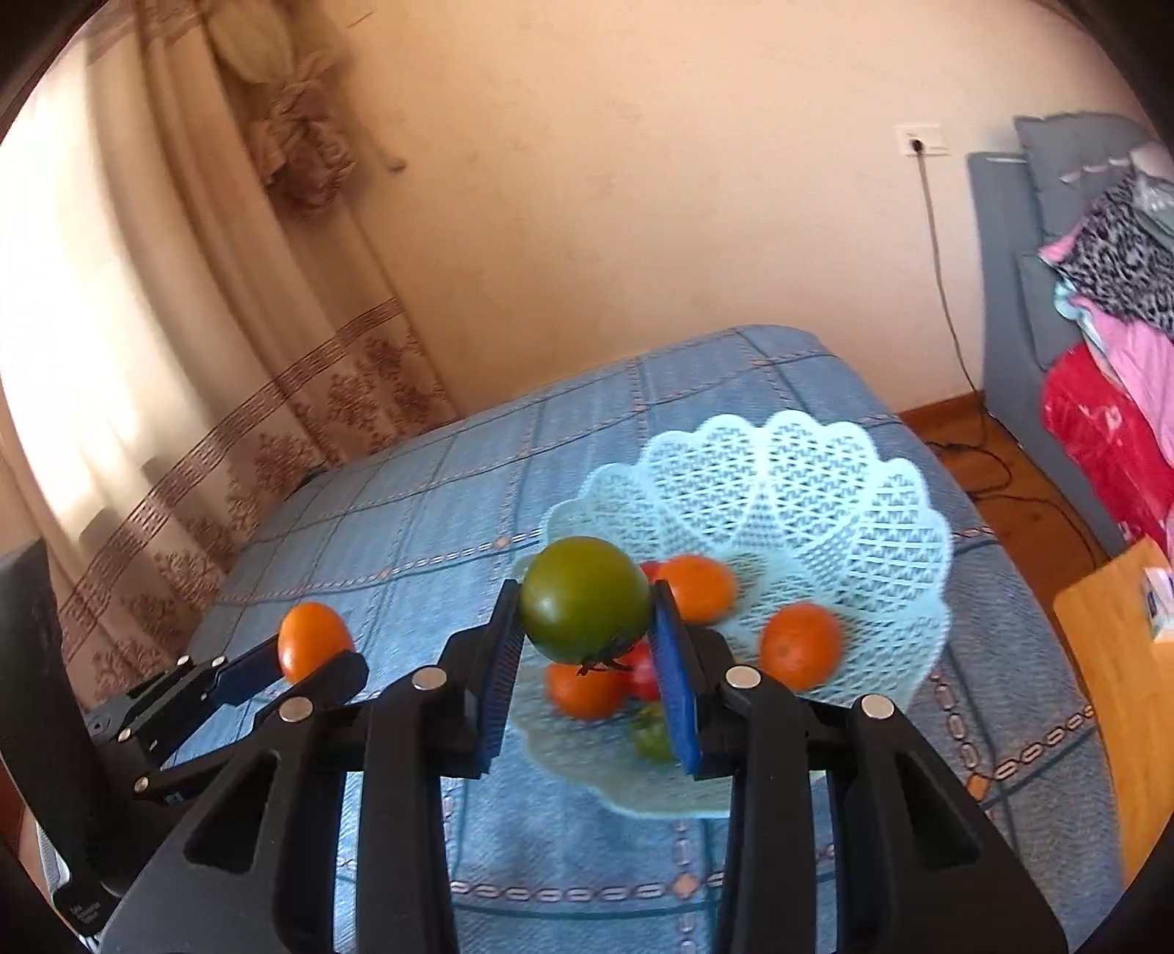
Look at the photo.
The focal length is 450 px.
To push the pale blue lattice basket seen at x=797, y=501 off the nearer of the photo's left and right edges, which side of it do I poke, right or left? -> Left.
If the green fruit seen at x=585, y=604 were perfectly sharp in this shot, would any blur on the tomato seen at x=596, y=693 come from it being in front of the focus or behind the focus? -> Behind the focus.
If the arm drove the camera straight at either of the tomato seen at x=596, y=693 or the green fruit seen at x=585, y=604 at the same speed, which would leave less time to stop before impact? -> The green fruit.
